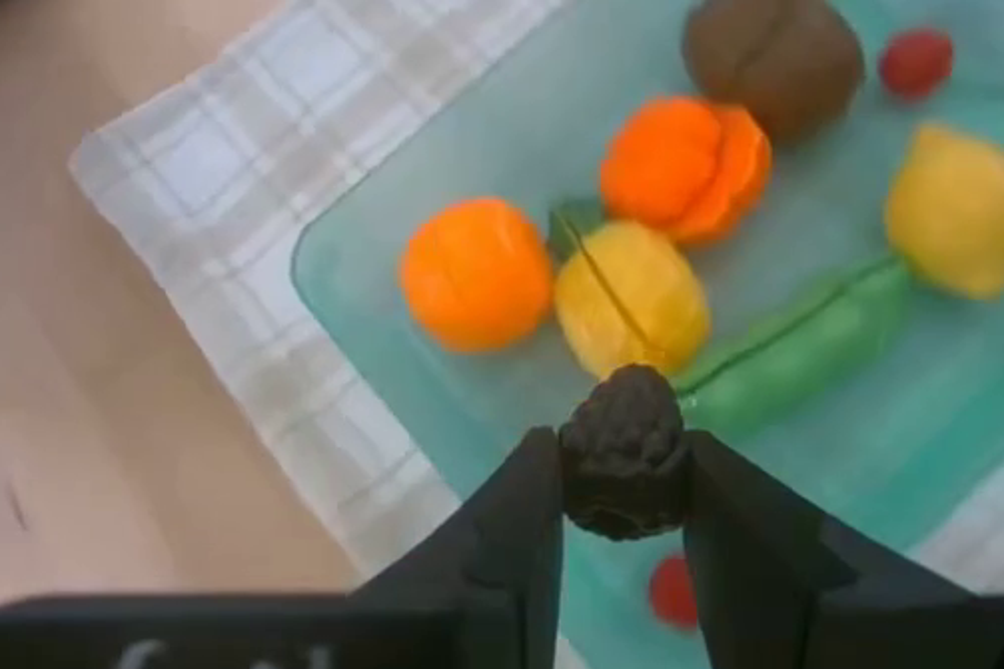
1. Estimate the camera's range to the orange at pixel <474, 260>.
21.2 centimetres
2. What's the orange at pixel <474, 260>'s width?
4.9 centimetres
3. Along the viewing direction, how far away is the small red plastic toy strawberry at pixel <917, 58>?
23.0 centimetres
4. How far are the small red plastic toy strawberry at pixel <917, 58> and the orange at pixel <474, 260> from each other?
17.4 centimetres
